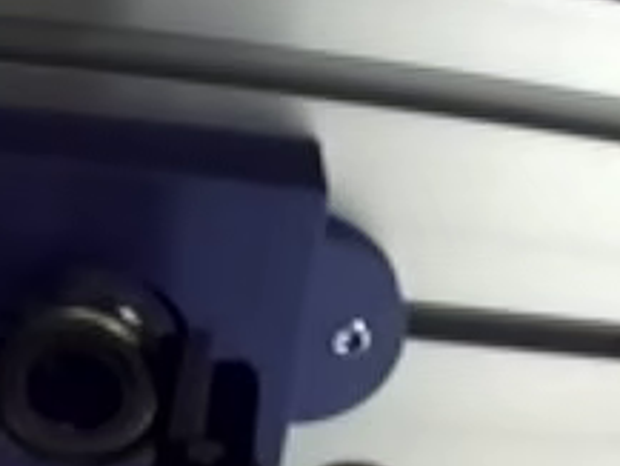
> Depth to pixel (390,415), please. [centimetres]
24.0 centimeters
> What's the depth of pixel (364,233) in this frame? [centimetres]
21.8 centimeters
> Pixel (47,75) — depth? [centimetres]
20.4 centimeters
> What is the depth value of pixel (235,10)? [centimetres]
20.0 centimeters
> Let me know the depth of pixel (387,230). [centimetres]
22.1 centimeters
